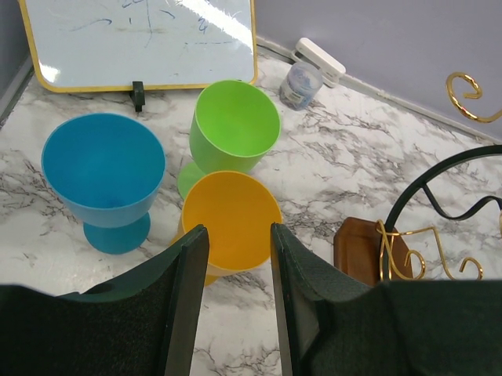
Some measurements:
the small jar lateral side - right
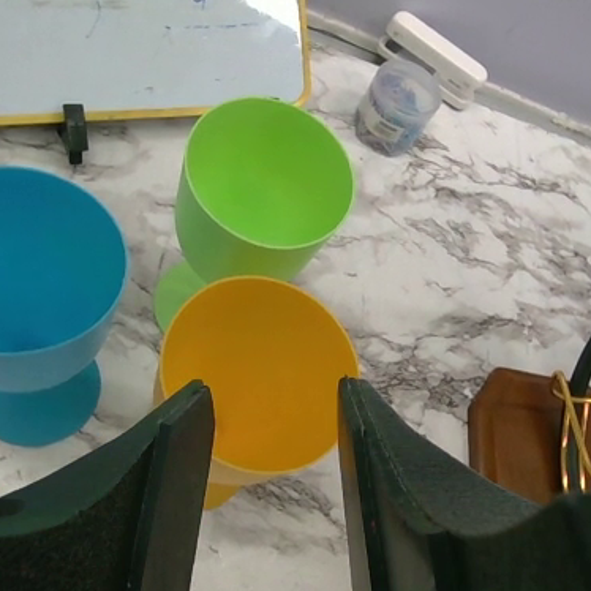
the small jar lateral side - right
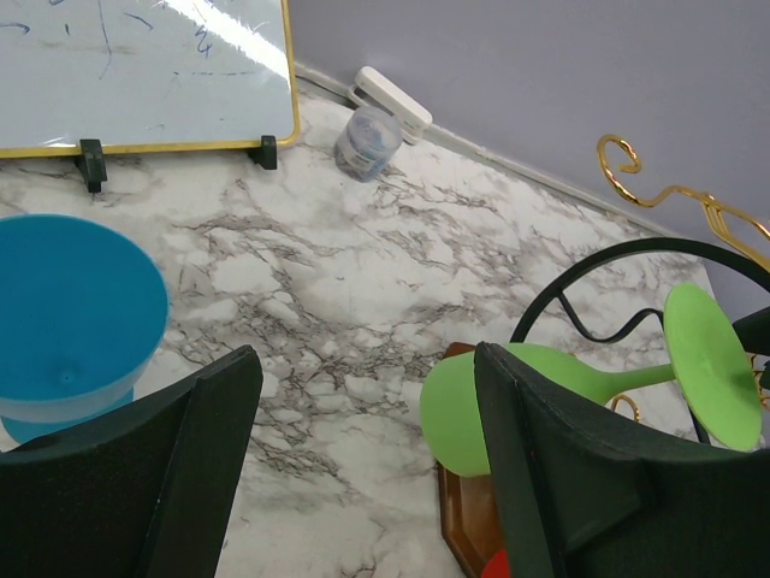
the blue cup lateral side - left
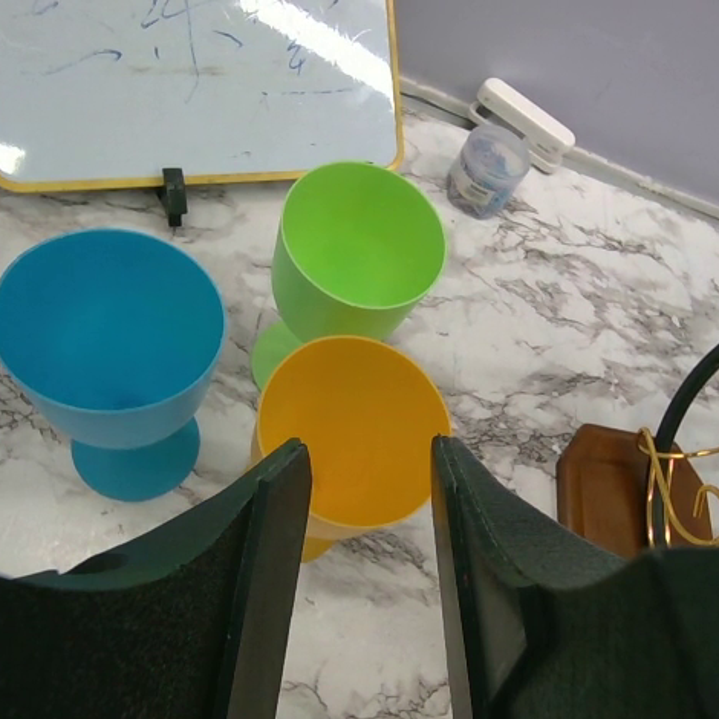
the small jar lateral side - right
